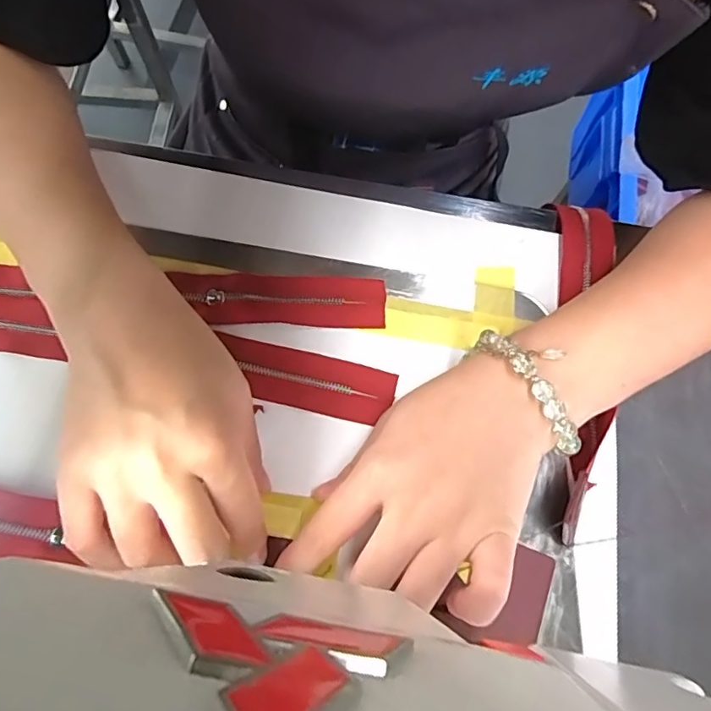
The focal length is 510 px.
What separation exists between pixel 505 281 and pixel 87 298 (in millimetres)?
225

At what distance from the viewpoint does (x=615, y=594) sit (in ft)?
0.88

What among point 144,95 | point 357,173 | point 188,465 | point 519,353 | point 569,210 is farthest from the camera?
point 144,95

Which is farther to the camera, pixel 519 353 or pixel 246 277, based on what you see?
pixel 246 277

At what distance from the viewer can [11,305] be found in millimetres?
291

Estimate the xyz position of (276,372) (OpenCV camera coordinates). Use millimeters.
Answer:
(-44, 7, 282)

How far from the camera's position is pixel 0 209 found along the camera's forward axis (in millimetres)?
239

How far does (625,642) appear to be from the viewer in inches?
10.37

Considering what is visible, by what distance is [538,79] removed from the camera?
0.25 meters

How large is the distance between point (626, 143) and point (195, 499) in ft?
1.85

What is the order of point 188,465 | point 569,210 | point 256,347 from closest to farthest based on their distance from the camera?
point 188,465
point 256,347
point 569,210

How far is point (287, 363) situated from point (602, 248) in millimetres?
203

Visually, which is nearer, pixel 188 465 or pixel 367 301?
pixel 188 465

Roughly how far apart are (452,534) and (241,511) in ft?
0.29

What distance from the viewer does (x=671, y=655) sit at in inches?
10.23

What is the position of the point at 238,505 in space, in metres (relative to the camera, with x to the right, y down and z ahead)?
(-0.049, 0.061, 0.224)

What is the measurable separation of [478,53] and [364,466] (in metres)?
0.20

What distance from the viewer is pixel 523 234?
31.3 cm

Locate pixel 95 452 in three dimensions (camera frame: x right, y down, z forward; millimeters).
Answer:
(-103, 37, 207)

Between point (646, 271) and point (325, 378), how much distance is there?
0.572 ft

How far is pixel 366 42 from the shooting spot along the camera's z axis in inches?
9.23

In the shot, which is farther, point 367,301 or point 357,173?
point 357,173

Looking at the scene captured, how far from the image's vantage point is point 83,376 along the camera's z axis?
0.701 ft
